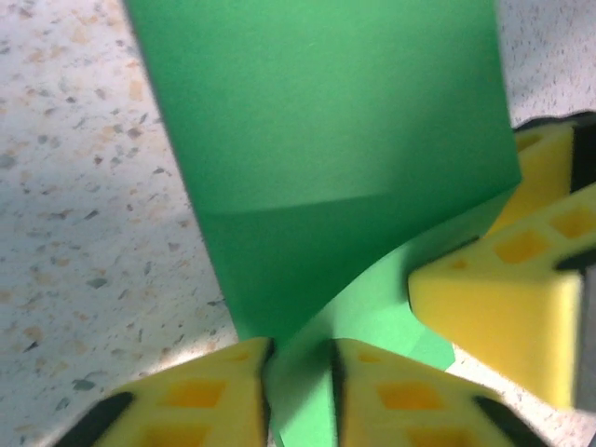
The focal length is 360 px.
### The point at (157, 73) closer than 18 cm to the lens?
Yes

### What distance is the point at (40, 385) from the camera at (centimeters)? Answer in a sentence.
The distance between the lens and the point at (40, 385) is 8.8 cm.

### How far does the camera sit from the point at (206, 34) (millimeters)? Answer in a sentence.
The z-distance from the camera to the point at (206, 34) is 96 mm.

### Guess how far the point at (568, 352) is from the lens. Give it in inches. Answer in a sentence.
The point at (568, 352) appears at a camera distance of 2.9 in.

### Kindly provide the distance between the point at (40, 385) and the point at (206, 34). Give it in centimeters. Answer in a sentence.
Measured point to point, the point at (40, 385) and the point at (206, 34) are 9.8 cm apart.

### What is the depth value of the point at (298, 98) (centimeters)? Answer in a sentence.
The camera sees the point at (298, 98) at a depth of 10.3 cm.

